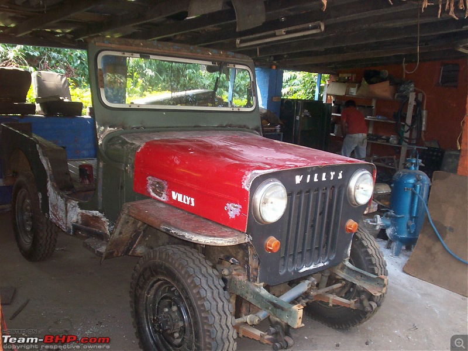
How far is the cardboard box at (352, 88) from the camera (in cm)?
950.0
